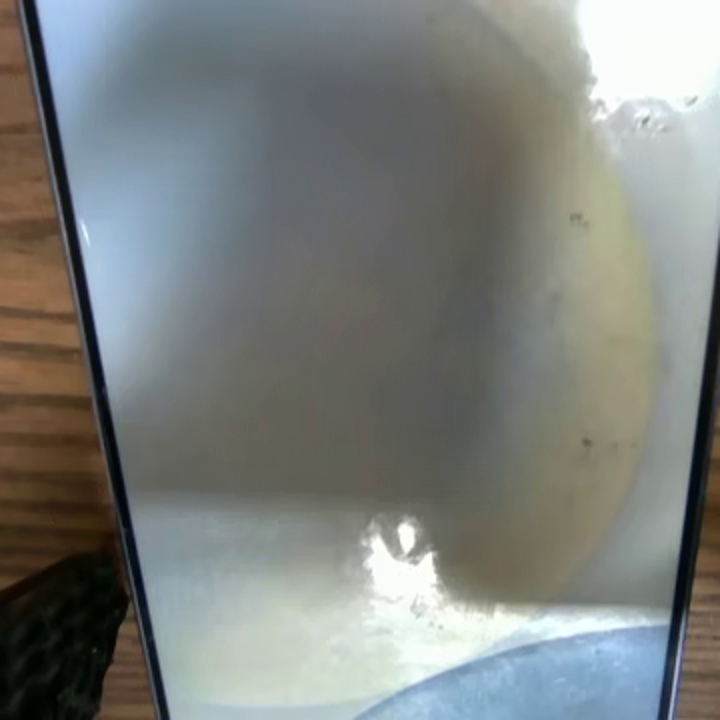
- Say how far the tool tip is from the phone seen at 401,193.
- roughly 2.2 inches
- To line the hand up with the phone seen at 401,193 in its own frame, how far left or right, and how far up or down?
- left 0.1 inches / up 2.2 inches
